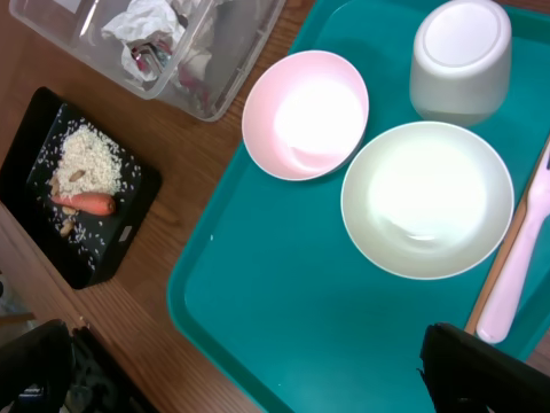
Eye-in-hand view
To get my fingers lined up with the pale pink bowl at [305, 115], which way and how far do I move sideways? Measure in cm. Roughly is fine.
right: 6 cm

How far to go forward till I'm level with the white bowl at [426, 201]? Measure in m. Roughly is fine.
0.21 m

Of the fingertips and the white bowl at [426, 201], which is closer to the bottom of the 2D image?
the fingertips

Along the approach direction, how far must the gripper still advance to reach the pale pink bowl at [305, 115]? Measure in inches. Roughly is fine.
12 in

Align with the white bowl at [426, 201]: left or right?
right

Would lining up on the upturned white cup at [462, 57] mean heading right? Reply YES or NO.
YES

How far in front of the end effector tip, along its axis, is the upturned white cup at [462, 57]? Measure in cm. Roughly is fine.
19 cm

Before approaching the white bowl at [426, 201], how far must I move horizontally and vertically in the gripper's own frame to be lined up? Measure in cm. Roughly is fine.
right: 15 cm; down: 6 cm

